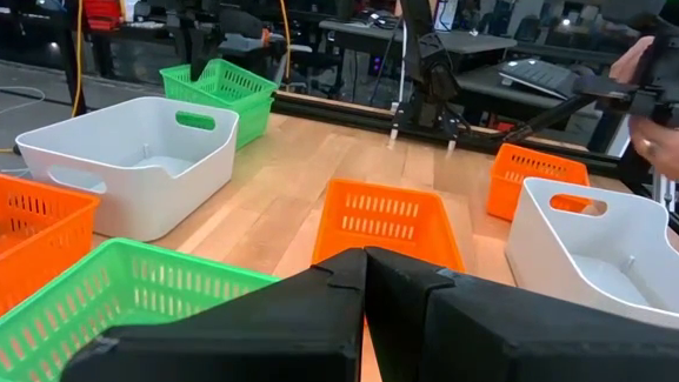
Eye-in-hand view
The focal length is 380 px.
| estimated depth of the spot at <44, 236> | 25.5 cm |
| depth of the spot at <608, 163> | 68.3 cm |
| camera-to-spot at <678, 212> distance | 63.0 cm |
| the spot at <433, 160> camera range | 64.8 cm |
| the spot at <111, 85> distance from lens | 287.7 cm |
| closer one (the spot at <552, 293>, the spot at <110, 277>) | The spot at <110, 277> |
